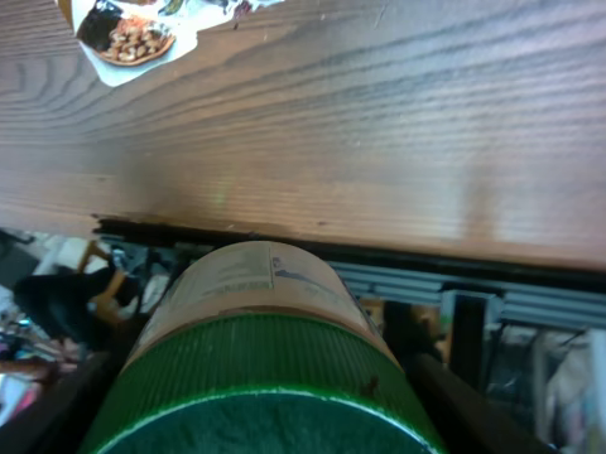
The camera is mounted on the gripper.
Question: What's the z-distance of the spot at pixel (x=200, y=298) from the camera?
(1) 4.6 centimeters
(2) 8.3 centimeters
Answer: 2

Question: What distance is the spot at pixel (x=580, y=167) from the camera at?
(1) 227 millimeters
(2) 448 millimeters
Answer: 1

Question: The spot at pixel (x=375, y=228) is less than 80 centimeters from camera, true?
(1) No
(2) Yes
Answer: 2

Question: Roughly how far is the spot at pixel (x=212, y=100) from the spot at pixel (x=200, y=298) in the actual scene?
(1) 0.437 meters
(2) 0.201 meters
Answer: 2

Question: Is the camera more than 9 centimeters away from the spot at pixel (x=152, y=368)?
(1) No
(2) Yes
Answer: 1

